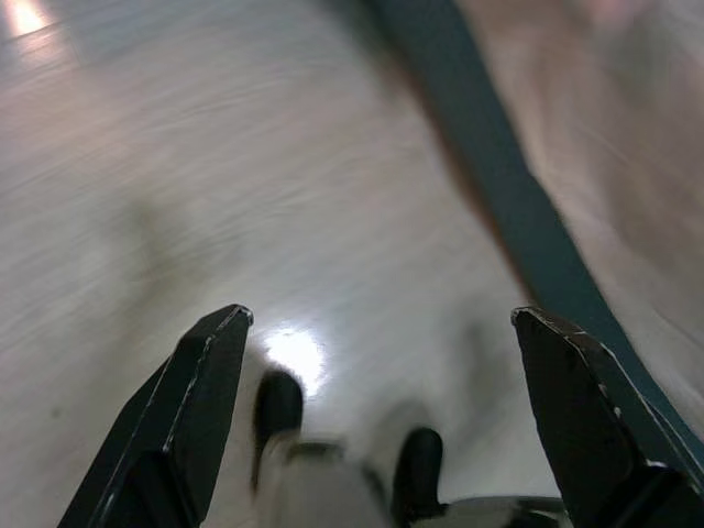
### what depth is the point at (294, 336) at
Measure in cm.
~62.7 cm

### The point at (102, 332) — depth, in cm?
~57.0 cm

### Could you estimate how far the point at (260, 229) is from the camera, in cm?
~63.8 cm

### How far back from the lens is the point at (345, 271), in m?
~0.662 m

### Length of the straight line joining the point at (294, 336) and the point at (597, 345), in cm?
~56.5 cm

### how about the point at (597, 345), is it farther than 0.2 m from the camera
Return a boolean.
false

